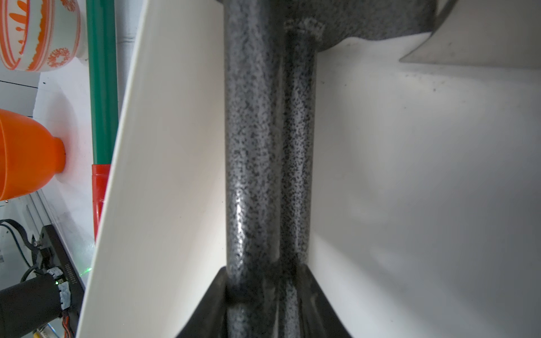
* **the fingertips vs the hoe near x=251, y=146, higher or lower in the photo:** lower
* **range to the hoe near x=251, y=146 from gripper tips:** 0.067 meters
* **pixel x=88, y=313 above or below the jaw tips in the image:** below
